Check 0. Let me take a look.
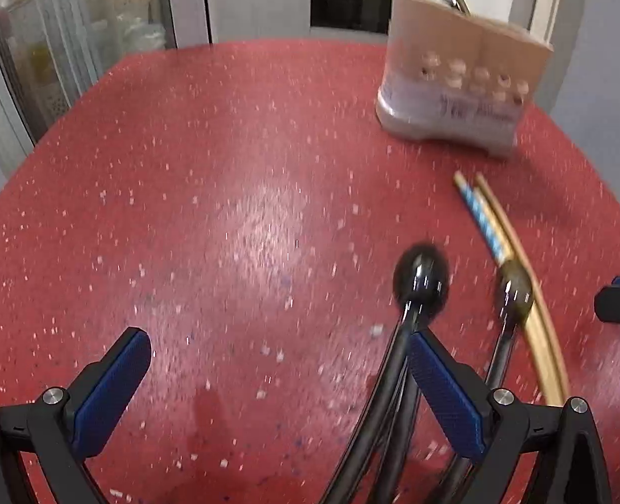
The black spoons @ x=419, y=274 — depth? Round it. about 6 inches
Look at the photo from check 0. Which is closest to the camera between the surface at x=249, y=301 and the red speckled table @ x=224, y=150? the surface at x=249, y=301
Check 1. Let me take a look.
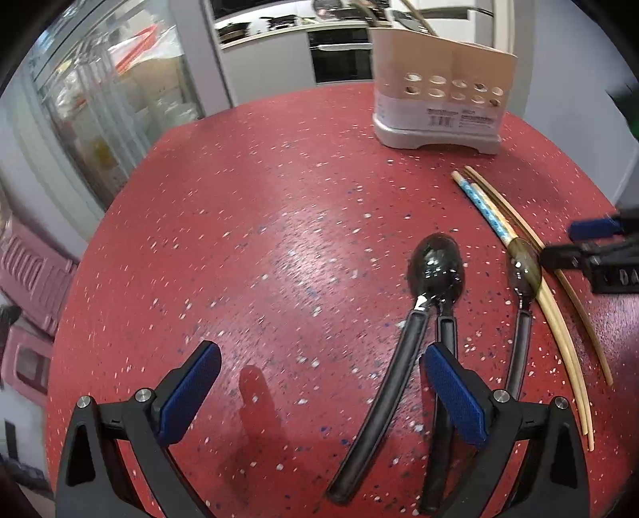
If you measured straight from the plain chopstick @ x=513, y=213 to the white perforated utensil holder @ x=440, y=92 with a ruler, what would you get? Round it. about 5 inches
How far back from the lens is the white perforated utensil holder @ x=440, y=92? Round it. about 6 inches
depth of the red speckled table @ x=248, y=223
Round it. about 7 inches
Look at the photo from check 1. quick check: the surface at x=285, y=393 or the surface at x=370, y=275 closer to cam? the surface at x=285, y=393
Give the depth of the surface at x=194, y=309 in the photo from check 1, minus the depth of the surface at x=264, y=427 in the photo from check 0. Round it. 1 inch
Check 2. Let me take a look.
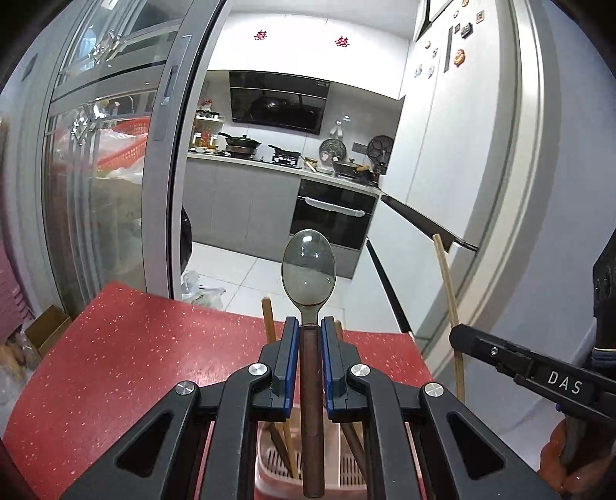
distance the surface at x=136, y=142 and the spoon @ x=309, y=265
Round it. about 28 inches
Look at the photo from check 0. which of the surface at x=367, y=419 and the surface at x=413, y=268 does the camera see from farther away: the surface at x=413, y=268
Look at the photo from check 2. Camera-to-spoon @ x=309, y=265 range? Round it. about 5 inches
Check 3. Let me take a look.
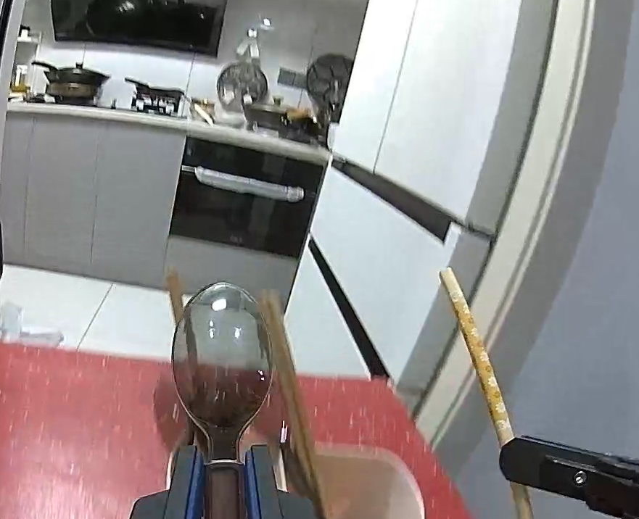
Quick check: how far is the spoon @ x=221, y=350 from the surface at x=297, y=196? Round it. about 72 inches
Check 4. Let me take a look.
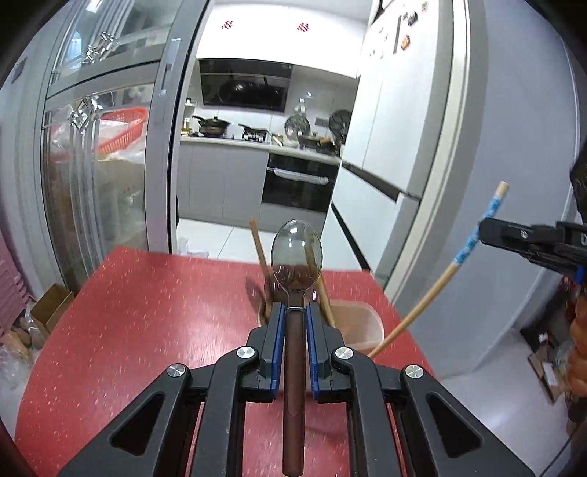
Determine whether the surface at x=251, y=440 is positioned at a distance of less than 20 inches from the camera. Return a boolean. true
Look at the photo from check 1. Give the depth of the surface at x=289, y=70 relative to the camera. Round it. about 54 inches
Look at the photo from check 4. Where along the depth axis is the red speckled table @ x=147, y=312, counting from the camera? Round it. about 14 inches
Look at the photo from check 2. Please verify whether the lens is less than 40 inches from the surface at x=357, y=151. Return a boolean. false
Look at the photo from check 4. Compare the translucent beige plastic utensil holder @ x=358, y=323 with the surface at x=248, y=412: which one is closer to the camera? the surface at x=248, y=412
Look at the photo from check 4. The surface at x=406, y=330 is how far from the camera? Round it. about 18 inches
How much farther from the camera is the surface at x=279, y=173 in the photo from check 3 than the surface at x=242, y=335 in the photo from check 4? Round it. 60 inches
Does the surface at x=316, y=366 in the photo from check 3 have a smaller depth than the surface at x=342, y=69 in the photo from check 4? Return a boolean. true
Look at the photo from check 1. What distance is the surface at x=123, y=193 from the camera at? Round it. about 11 inches
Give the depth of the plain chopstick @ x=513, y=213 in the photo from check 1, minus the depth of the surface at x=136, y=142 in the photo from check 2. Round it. -13 inches
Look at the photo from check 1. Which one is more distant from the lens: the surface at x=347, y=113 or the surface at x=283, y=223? the surface at x=347, y=113
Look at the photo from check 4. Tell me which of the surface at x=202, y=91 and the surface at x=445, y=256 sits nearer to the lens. the surface at x=445, y=256
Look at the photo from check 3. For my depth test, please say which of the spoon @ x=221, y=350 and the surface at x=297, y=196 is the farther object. the surface at x=297, y=196
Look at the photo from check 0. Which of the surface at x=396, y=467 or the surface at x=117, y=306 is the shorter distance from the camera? the surface at x=396, y=467
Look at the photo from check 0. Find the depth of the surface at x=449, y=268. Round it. about 7 inches
